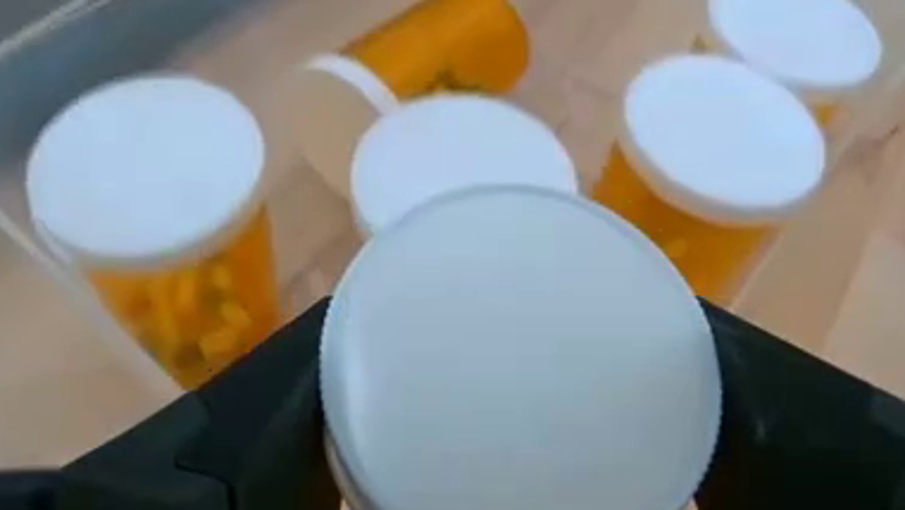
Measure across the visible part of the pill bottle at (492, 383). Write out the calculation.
Physical size ~ 4.4 cm
Endpoints: (320, 383), (720, 383)
Size in pixels = 720 - 320 = 400 px
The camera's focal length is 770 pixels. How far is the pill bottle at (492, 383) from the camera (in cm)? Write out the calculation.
Depth = focal length * physical size / size in pixels = 770 * 4.4 / 400 = 8.5 cm
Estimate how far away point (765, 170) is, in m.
0.166
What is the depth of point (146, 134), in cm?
15.4
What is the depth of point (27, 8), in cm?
137.0
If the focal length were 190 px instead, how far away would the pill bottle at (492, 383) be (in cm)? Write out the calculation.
Depth = focal length * physical size / size in pixels = 190 * 4.4 / 400 = 2.1 cm
